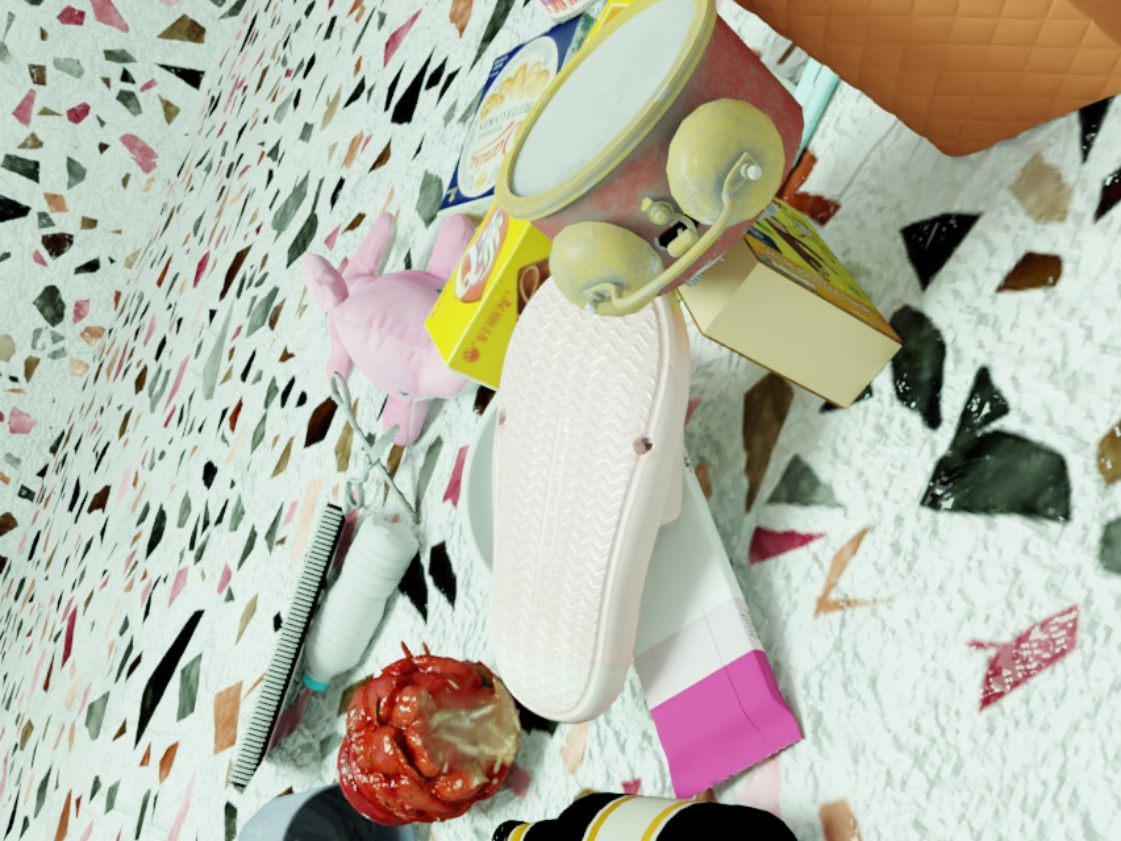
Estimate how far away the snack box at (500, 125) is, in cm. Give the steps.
Edges: (554, 25), (446, 215)
Physical size: about 16.7 cm
Apparent size = sqrt((554 - 446)^2 + (215 - 25)^2) = 219 px
Focal length: about 1210 px
Depth = focal length * physical size / apparent size = 1210 * 16.7 / 219 = 92.3 cm
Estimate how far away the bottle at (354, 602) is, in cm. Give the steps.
Edges: (399, 516), (313, 689)
Physical size: about 14.1 cm
Apparent size = sqrt((399 - 313)^2 + (689 - 516)^2) = 193 px
Depth = focal length * physical size / apparent size = 1210 * 14.1 / 193 = 88.4 cm
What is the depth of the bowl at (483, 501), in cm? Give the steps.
Edges: (461, 489), (683, 489)
Physical size: about 12.1 cm
Apparent size = 683 - 461 = 222 px
Depth = focal length * physical size / apparent size = 1210 * 12.1 / 222 = 66.0 cm
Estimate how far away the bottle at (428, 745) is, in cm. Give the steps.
Edges: (342, 737), (520, 737)
Physical size: about 10.1 cm
Apparent size = 520 - 342 = 178 px
Depth = focal length * physical size / apparent size = 1210 * 10.1 / 178 = 68.7 cm
